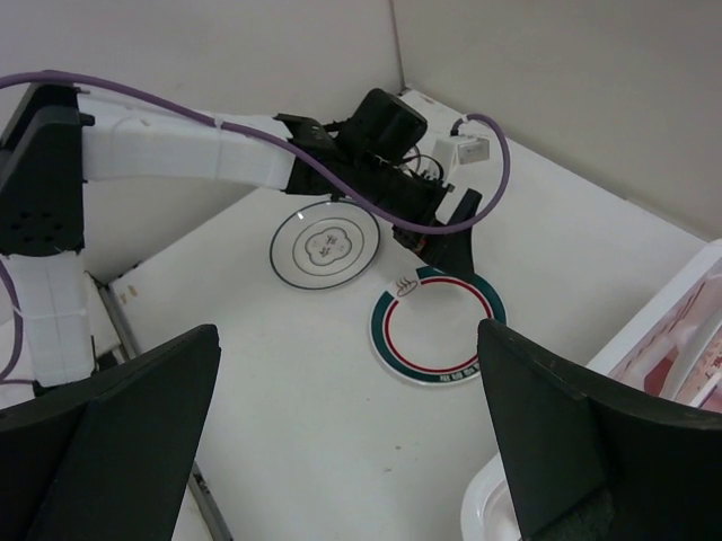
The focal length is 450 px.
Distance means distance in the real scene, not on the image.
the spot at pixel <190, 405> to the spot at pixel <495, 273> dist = 22.0 inches.
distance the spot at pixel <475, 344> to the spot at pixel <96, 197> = 25.0 inches.
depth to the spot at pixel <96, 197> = 28.3 inches.
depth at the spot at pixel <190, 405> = 4.8 inches.
